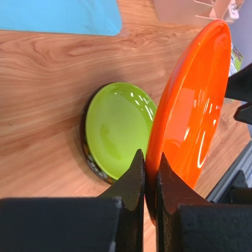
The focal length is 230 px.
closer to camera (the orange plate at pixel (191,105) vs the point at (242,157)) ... The orange plate at pixel (191,105).
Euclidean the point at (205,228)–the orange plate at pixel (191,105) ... 0.174 m.
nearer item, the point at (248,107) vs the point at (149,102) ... The point at (248,107).
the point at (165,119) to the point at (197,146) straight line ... 0.121 m.
